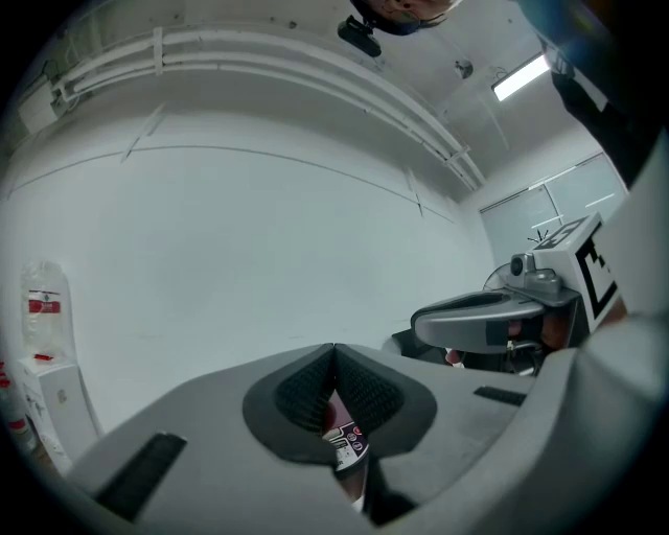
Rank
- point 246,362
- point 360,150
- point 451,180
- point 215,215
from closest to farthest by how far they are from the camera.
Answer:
point 246,362 → point 215,215 → point 360,150 → point 451,180

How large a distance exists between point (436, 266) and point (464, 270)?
30.92 inches

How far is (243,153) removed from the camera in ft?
2.691

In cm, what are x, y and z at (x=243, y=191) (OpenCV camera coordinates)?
(-51.3, -42.7, 77.3)

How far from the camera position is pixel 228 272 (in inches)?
25.91

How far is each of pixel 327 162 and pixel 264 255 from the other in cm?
88.9

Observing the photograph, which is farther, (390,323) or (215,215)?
(390,323)

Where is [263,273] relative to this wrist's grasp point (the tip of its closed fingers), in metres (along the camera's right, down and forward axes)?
(-0.347, -0.023, 0.620)

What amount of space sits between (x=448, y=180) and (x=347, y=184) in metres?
2.657

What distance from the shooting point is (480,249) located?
1907 mm

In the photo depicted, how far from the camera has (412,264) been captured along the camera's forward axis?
1219 millimetres

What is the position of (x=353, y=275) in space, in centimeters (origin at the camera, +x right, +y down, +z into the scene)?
(12.2, 5.1, 94.6)

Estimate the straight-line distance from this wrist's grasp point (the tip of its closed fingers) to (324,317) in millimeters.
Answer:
725

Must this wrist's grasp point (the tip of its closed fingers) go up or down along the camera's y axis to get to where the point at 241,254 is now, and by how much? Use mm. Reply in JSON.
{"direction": "up", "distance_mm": 115}

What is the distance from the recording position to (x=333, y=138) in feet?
4.163

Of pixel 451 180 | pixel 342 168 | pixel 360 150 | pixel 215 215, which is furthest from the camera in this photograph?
pixel 451 180

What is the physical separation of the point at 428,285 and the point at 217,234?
1549 millimetres

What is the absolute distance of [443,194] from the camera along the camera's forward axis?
2058 mm

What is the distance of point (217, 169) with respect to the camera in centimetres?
72.8

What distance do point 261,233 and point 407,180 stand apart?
1758 mm

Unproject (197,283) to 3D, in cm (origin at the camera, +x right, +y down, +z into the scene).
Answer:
(-61.8, 7.6, 58.2)

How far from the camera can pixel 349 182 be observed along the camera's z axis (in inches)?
45.14

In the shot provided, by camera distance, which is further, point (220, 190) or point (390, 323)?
point (390, 323)

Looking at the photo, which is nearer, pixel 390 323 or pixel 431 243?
pixel 390 323

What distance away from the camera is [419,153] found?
2.081 meters

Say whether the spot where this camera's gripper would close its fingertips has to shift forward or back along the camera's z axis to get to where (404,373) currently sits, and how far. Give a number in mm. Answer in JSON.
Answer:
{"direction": "back", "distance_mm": 54}

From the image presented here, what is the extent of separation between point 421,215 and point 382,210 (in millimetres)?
613
